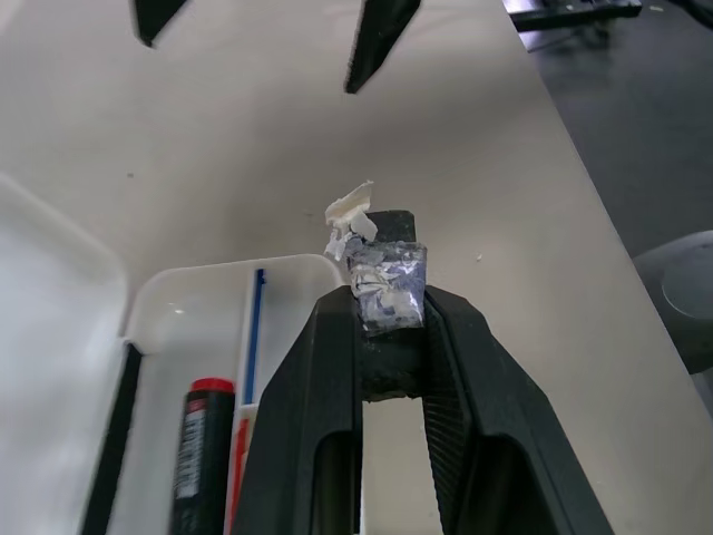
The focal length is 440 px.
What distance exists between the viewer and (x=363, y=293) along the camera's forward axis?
0.087 m

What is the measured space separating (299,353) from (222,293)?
0.127 metres

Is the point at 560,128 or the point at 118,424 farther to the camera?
the point at 560,128

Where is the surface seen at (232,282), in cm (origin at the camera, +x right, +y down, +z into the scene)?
(-5.4, 0.6, 19.1)

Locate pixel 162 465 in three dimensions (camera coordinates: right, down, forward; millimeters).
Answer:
(-68, 68, 151)

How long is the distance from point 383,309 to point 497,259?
0.116 metres

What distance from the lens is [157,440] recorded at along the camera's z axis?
15.5 cm

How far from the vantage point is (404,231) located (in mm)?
100

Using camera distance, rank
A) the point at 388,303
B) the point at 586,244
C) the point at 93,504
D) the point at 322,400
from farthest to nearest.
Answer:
the point at 586,244 → the point at 93,504 → the point at 388,303 → the point at 322,400

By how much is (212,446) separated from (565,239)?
16.2 cm

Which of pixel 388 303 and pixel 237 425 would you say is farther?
pixel 237 425

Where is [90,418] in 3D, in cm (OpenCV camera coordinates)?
(-8.7, 4.9, 14.3)

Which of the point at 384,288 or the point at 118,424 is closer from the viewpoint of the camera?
the point at 384,288

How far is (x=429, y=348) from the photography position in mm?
82

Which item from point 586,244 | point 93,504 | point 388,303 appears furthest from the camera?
point 586,244

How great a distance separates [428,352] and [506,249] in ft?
0.397

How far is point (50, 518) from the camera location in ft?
0.411

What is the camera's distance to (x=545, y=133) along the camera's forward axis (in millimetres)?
229

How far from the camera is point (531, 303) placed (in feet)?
0.566

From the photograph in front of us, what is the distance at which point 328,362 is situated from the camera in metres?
0.067

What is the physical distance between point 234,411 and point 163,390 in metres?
0.034

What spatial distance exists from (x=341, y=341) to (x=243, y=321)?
0.120 metres

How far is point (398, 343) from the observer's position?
3.28 inches
